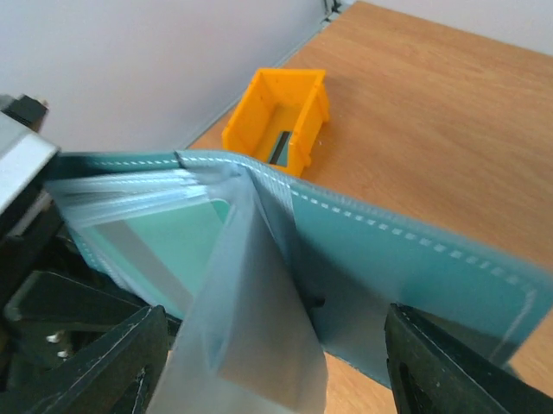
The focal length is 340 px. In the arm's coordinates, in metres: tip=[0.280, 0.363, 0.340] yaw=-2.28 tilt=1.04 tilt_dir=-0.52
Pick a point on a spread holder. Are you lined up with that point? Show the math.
Spread holder: pixel (415, 267)
Going straight down, the gripper lands at: (368, 390)
Gap right in the picture ≈ 0.039 m
Gap up in the picture ≈ 0.008 m
Picture right, in the arm's axes = (cos(yaw), sin(yaw)) = (cos(-2.28), sin(-2.28)) = (-0.651, -0.759)
Picture up, in the arm's axes = (-sin(yaw), cos(yaw)) = (0.759, -0.651)
Move = gap right × picture right + gap up × picture up = 0.039 × (-0.651, -0.759) + 0.008 × (0.759, -0.651) = (-0.019, -0.035) m
Goal = tip + move = (0.280, 0.363) + (-0.019, -0.035) = (0.261, 0.328) m
Distance to move = √((-0.019)² + (-0.035)²) = 0.040 m
Lined up (within 0.02 m)? 0.040 ≥ 0.02, so no
